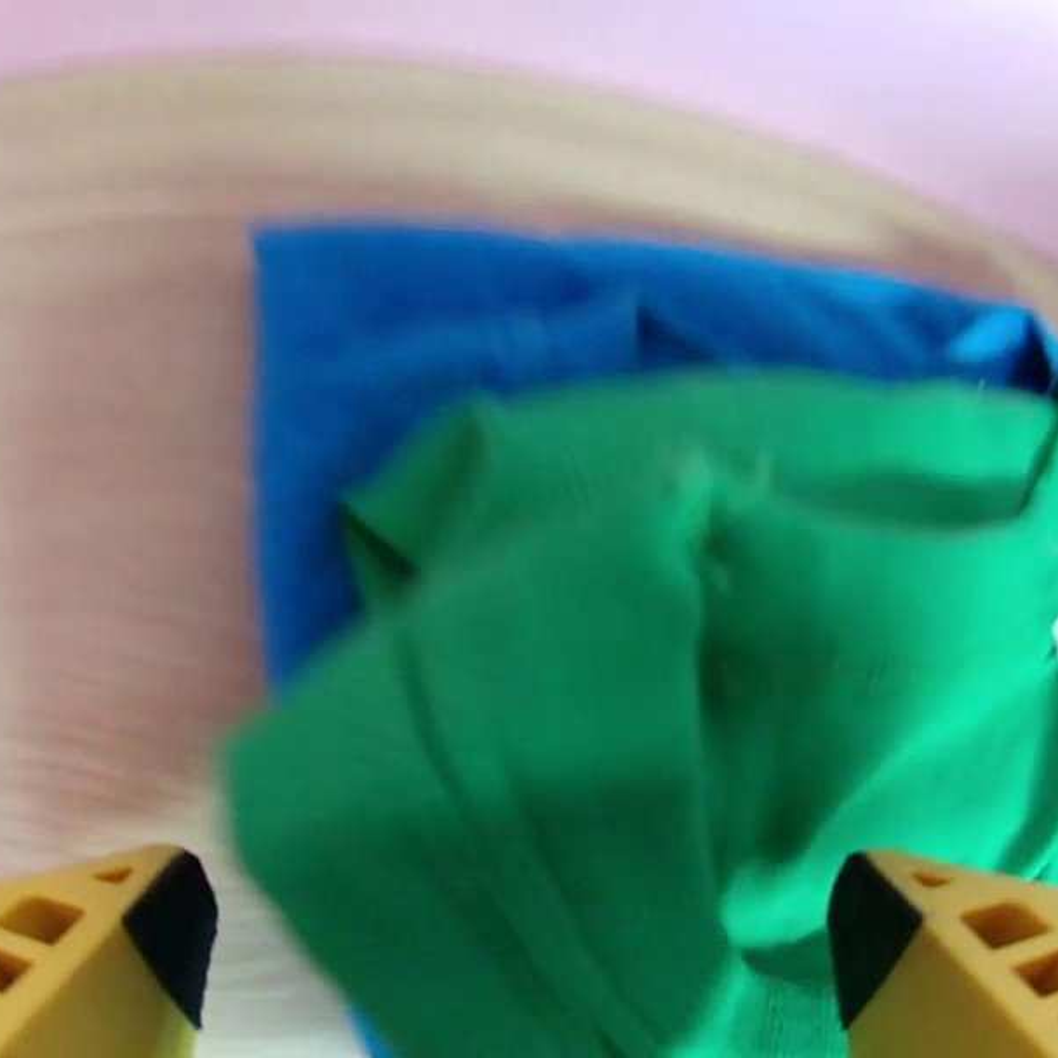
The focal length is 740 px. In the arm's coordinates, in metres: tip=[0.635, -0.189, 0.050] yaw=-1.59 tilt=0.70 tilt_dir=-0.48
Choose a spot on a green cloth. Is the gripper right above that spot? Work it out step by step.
Green cloth: pixel (676, 538)
Where the gripper would land: (532, 902)
Error right in the picture: about -0.003 m
Error up in the picture: about 0.044 m
Picture right, in the arm's axes = (cos(yaw), sin(yaw)) = (cos(-1.59), sin(-1.59)) = (-0.019, -1.000)
Picture up, in the arm's axes = (-sin(yaw), cos(yaw)) = (1.000, -0.019)
Move = error right * picture right + error up * picture up = -0.003 * (-0.019, -1.000) + 0.044 * (1.000, -0.019) = (0.044, 0.002) m
New position = tip + move = (0.635, -0.189) + (0.044, 0.002) = (0.679, -0.187) m
Distance to move = sqrt(0.044^2 + 0.002^2) = 0.044 m
Lined up (within 0.02 m)? 0.044 >= 0.02, so no
